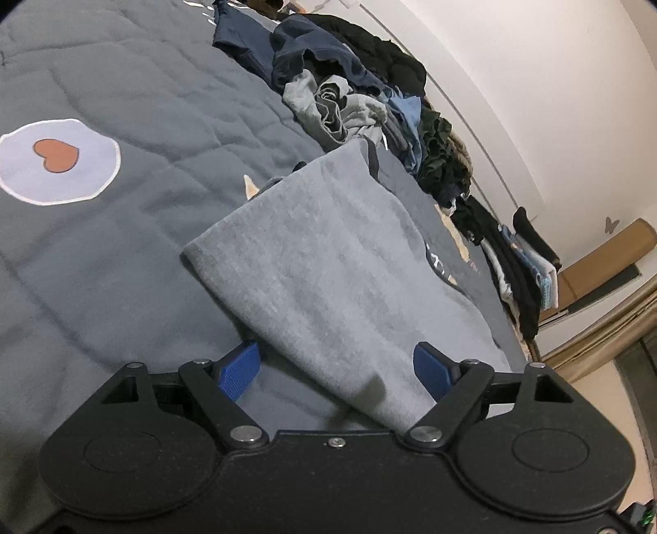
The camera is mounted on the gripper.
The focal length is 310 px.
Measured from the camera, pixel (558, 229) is 177.9 cm away.
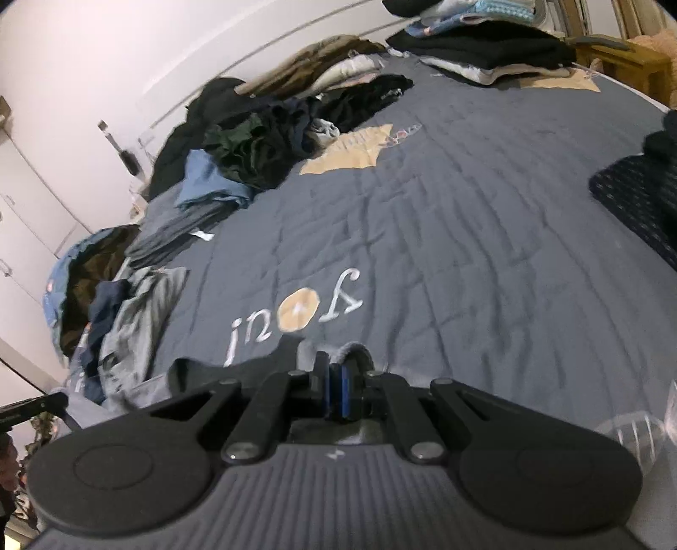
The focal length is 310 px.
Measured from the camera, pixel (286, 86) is 104.1 cm away.
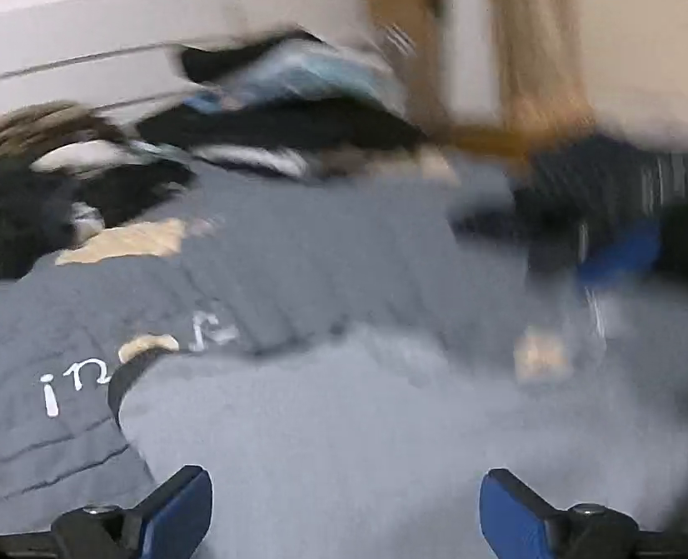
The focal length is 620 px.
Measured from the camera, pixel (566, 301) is 55.1 cm away.
